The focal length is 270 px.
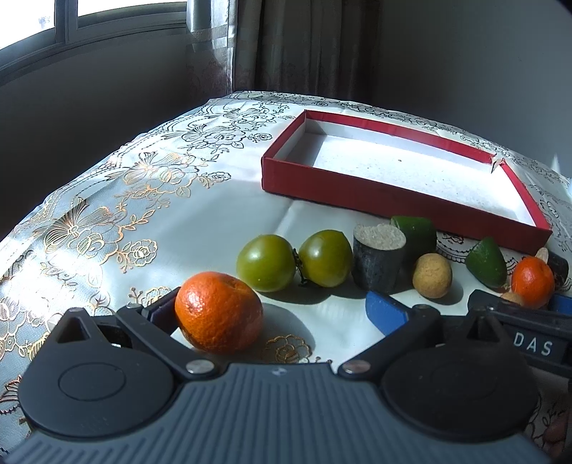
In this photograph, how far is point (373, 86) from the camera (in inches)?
44.00

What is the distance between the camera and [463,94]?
2.803ft

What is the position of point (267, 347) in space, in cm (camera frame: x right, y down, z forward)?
(-0.5, 6.3, 12.9)

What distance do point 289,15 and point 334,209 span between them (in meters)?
0.696

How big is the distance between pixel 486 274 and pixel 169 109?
0.820 metres

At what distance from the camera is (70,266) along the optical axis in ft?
0.514

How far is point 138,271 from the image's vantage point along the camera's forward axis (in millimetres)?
163

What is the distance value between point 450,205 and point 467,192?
0.121 metres

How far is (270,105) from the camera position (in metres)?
0.482

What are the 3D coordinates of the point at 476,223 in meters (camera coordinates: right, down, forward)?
(0.175, -0.003, 0.188)

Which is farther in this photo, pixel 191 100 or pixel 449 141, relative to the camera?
pixel 191 100

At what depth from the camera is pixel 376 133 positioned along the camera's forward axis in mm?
342

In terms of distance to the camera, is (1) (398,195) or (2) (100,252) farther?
(1) (398,195)

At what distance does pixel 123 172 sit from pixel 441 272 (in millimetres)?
328

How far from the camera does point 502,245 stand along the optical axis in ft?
0.622

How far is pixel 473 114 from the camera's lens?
0.869 meters

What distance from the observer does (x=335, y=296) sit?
6.15 inches

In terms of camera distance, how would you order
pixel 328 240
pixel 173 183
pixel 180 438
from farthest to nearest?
pixel 173 183 → pixel 328 240 → pixel 180 438

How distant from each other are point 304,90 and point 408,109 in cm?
60.4

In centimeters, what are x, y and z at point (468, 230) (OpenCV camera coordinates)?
(17.2, 0.4, 19.6)

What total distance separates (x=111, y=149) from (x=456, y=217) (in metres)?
0.785

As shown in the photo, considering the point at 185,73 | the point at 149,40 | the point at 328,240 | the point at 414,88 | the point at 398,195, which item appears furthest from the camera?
the point at 414,88

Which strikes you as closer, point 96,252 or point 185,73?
point 96,252
